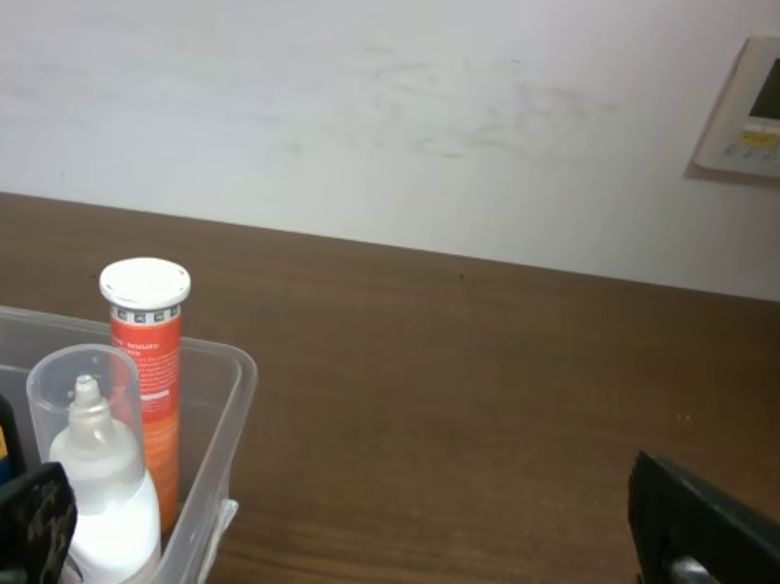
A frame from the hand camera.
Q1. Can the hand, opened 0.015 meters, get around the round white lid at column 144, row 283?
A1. no

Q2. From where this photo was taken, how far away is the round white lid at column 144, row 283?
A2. The round white lid at column 144, row 283 sits about 0.212 meters away.

